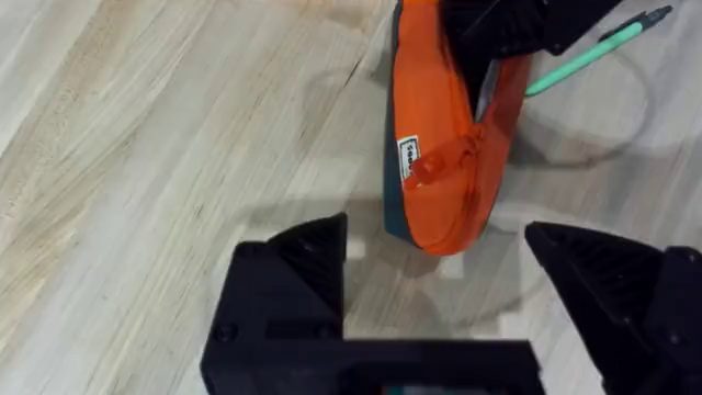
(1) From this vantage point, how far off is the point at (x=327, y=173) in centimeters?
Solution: 33.5 centimeters
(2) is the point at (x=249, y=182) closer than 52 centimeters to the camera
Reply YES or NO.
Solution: YES
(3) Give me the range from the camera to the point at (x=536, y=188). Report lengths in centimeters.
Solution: 33.2 centimeters
